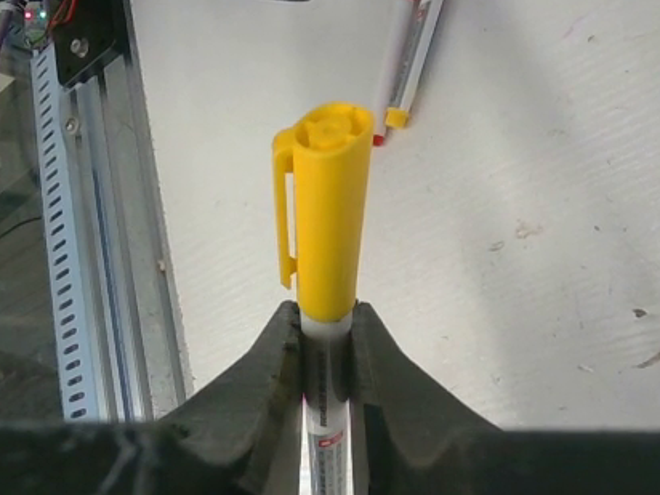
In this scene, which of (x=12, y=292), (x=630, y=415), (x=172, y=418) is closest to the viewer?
(x=172, y=418)

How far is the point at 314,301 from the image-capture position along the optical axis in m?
0.114

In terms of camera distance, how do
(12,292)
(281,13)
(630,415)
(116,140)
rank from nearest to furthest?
(630,415) → (281,13) → (116,140) → (12,292)

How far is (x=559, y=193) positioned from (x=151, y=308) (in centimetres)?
24.9

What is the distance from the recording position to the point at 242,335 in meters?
0.334

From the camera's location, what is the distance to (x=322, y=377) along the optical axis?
129 mm

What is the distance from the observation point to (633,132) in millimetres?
235

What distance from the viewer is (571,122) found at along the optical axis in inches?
9.79

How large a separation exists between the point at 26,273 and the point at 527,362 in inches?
15.09

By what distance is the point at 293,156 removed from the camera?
0.297ft

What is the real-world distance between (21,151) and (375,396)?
488 mm

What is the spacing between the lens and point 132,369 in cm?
38.6

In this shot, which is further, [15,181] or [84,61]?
[15,181]

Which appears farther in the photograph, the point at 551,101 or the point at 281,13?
the point at 281,13

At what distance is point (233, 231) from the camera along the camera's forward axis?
347mm

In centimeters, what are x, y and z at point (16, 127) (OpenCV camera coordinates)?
(-25.5, -9.8, 50.5)

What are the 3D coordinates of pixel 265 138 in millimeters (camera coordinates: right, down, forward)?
(-35, -60, 342)

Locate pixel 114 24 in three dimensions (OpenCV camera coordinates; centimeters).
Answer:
(-14.7, -15.2, 42.4)

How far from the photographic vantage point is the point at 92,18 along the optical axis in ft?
1.446

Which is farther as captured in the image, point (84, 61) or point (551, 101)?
point (84, 61)

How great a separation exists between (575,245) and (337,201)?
0.176m

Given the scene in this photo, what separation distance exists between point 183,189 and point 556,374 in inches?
9.28

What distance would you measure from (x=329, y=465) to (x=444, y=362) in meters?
0.118
